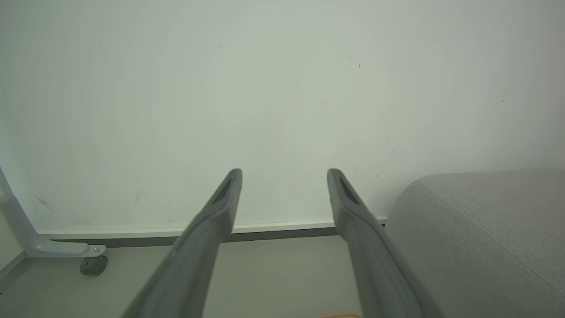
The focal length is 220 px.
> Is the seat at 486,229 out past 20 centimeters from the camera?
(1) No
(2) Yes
2
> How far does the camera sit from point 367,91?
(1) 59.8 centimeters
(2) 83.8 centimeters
1
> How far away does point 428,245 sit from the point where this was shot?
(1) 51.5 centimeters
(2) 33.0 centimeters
1
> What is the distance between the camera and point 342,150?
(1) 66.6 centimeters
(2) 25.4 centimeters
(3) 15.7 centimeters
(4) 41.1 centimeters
1
